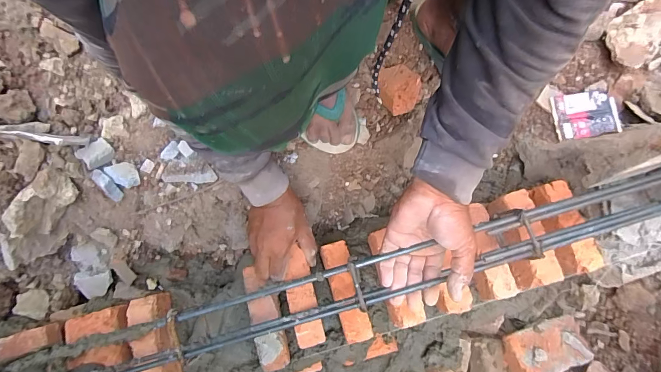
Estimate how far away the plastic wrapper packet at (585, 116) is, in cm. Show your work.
Edge pixels: (553, 119), (617, 109)
Actual size ≈ 12.9 cm
Apparent size = √((617 - 553)² + (119 - 109)²) = 65 px
Focal length ≈ 350 px
Distance = focal length × actual size / apparent size = 350 × 12.9 / 65 = 69.5 cm
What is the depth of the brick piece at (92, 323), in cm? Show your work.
Edge pixels: (64, 332), (125, 315)
Actual size ≈ 10.2 cm
Apparent size = √((125 - 64)² + (332 - 315)²) = 63 px
Distance = focal length × actual size / apparent size = 350 × 10.2 / 63 = 56.7 cm
